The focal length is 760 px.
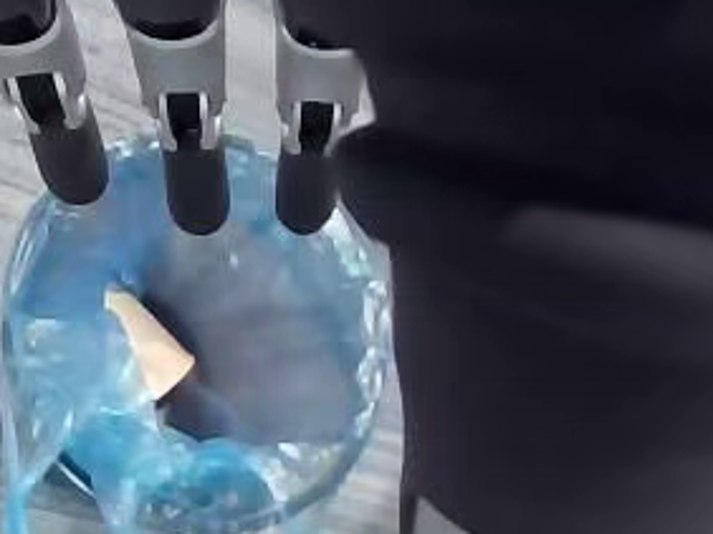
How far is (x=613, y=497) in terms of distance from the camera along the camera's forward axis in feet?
0.220

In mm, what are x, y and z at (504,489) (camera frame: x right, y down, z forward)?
(14, 21, 71)

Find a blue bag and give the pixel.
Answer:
(72, 454)

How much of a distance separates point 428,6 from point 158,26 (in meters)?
0.084

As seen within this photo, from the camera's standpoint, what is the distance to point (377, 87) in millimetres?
68

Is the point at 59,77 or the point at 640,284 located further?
the point at 59,77

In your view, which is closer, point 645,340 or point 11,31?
point 645,340

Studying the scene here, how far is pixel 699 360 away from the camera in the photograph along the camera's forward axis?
5.9cm

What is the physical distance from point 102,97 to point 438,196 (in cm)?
64.2

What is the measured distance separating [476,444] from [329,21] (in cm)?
4.0

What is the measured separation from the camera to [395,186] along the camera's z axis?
66mm

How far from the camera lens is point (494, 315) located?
0.208 ft

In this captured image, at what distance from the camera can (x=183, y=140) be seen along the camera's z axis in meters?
0.168

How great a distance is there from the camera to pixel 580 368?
0.203 ft

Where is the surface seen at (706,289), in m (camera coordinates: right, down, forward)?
(0.025, 0.002, 0.056)

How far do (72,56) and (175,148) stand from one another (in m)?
0.034

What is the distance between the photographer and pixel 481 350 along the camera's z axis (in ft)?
0.217
